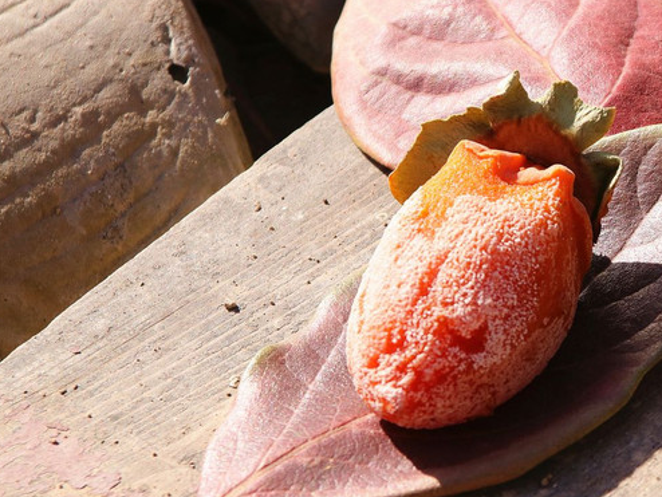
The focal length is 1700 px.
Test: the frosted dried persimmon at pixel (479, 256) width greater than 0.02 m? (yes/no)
Yes.
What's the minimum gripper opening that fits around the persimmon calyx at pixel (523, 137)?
0.034 m.
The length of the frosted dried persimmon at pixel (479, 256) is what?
0.064 m.
